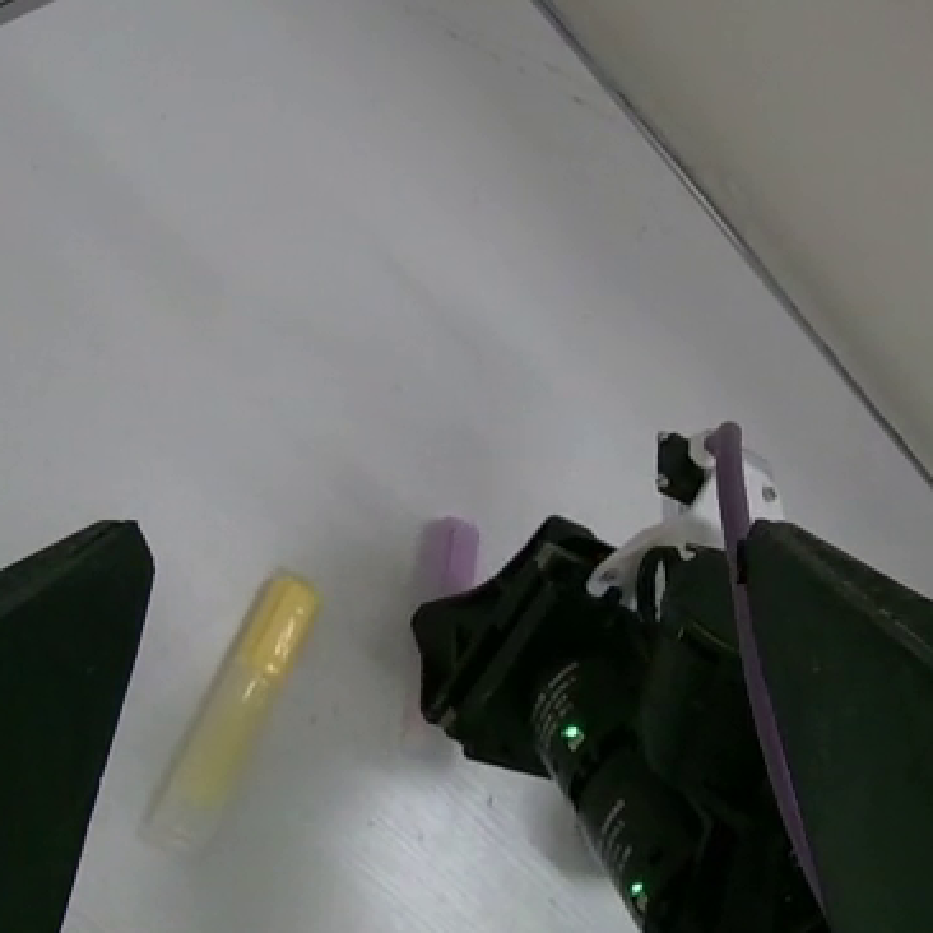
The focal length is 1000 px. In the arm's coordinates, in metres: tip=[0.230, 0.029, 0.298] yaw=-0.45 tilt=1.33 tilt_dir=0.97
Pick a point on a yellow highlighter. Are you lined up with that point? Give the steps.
Yellow highlighter: at (202, 781)
Spot straight below the gripper: (65, 729)
Error right in the image: about 0.053 m
Error up in the image: about -0.018 m
Image right, in the arm's axes = (cos(yaw), sin(yaw)) = (cos(-0.45), sin(-0.45)) = (0.900, -0.435)
Image up, in the arm's axes = (-sin(yaw), cos(yaw)) = (0.435, 0.900)
Move = error right * image right + error up * image up = 0.053 * (0.900, -0.435) + (-0.018) * (0.435, 0.900) = (0.040, -0.039) m
Target = tip + move = (0.230, 0.029) + (0.040, -0.039) = (0.270, -0.010) m
Length of the move = sqrt(0.040^2 + (-0.039)^2) = 0.056 m
Lined up (within 0.02 m)? 0.056 >= 0.02, so no
